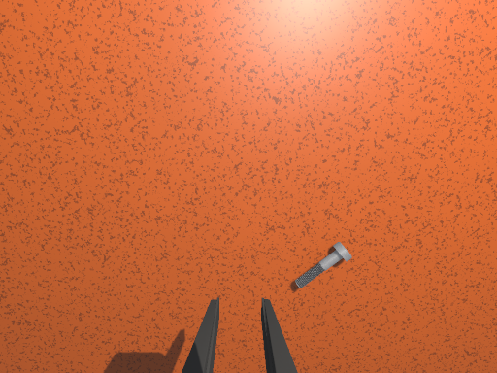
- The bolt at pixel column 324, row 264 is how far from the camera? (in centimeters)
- 23.7 cm
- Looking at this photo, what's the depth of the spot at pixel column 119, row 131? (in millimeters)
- 219 mm
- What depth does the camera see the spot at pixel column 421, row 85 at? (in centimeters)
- 21.8 cm
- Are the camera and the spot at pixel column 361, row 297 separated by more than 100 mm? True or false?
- true
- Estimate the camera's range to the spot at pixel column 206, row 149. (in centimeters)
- 22.4 cm
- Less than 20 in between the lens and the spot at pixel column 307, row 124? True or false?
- true
